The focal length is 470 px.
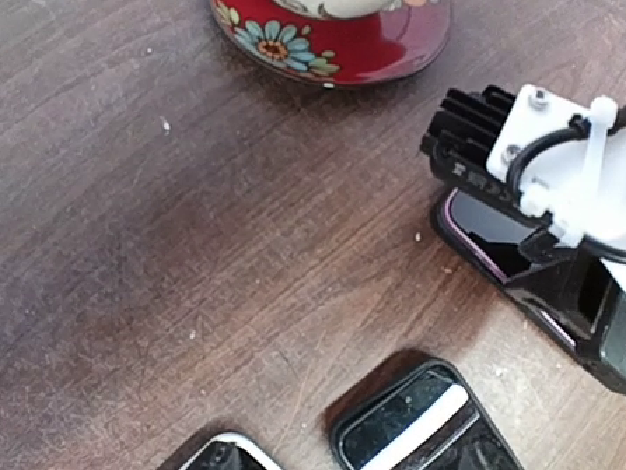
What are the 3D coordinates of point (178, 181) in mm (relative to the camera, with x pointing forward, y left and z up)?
(242, 71, 28)

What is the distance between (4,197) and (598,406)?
37.5 cm

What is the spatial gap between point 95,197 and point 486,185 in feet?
0.63

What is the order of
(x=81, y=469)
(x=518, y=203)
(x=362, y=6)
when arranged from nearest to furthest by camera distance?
1. (x=518, y=203)
2. (x=81, y=469)
3. (x=362, y=6)

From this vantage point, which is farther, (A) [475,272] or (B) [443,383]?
(A) [475,272]

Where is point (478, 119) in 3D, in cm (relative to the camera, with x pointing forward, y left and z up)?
(14.8, -5.5, 3.9)

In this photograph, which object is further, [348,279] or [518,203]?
[348,279]

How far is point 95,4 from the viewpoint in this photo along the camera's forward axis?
25.9 centimetres

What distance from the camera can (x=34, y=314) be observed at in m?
0.21

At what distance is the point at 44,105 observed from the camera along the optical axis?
0.783ft

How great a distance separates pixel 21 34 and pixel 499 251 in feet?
1.05

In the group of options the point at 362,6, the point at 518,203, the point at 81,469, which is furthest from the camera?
the point at 362,6

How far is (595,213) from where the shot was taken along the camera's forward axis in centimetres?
13.3

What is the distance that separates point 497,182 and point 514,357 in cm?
14.6

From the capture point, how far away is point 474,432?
219 millimetres

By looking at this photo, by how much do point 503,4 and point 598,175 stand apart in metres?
0.25

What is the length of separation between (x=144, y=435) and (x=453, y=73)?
0.919 ft

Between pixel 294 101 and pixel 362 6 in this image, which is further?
pixel 294 101

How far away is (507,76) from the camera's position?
0.29 metres

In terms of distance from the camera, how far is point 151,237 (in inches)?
9.17

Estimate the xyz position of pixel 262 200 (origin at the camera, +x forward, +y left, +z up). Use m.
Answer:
(0.247, 0.027, 0.018)

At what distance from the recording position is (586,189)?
5.19 inches

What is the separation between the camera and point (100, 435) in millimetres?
205
